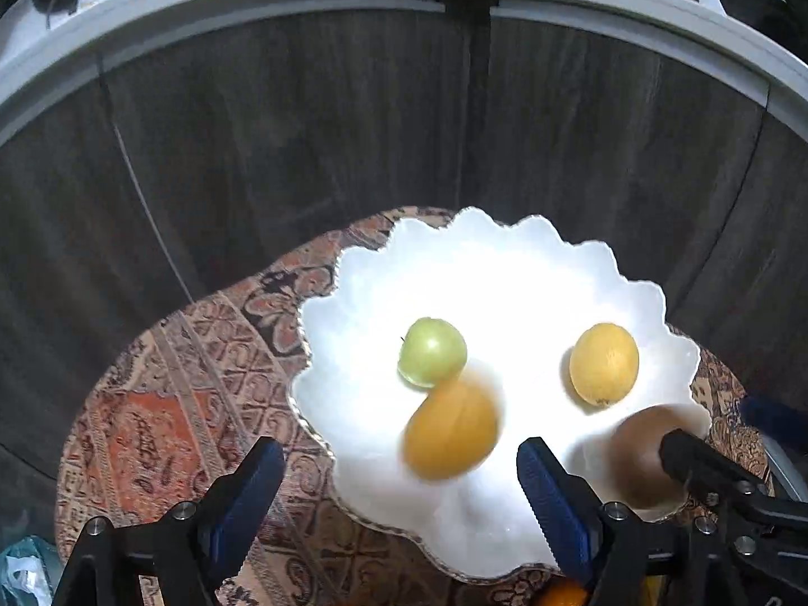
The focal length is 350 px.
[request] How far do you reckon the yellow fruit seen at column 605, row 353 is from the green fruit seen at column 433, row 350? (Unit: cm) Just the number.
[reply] 11.8
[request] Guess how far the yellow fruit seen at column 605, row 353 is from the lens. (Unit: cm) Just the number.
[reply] 20.3
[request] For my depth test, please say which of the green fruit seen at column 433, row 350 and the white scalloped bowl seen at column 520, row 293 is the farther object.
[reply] white scalloped bowl
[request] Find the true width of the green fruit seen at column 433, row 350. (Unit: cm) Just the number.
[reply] 4.3
